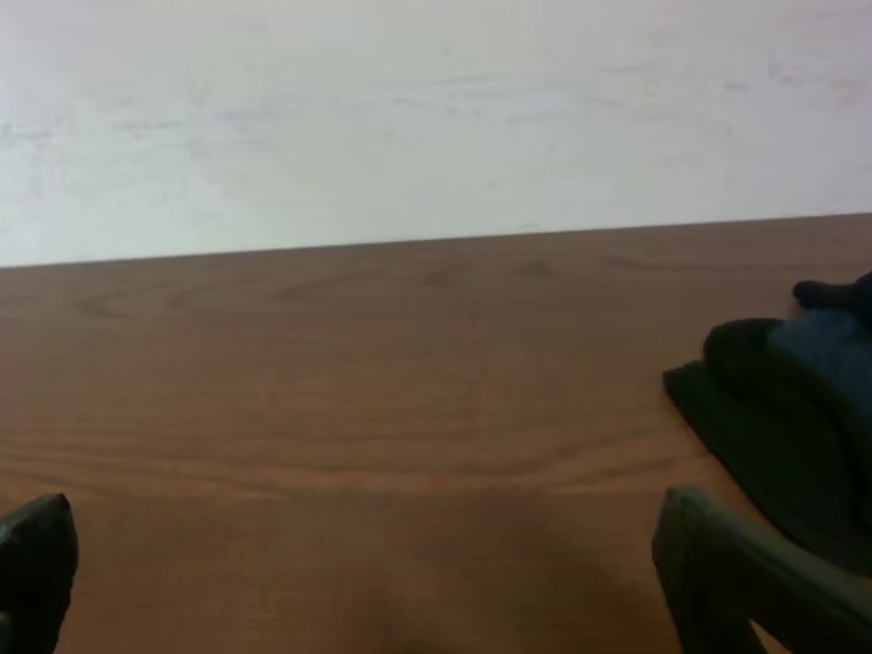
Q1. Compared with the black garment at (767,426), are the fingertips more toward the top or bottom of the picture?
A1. Bottom.

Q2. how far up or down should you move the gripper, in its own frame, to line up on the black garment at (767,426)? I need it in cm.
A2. 11.2 centimetres down.

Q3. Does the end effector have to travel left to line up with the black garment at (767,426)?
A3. no

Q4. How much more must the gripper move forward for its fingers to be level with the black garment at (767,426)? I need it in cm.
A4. 19.8 centimetres forward.

